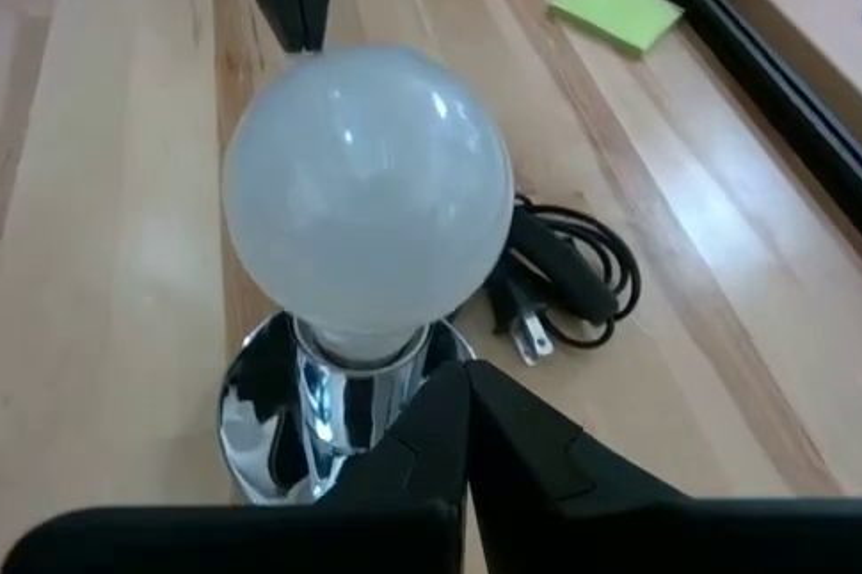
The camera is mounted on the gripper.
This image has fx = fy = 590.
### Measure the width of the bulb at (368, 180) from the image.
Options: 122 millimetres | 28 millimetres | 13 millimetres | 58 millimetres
58 millimetres

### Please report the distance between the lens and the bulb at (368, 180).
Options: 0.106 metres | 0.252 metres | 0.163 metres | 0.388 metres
0.106 metres

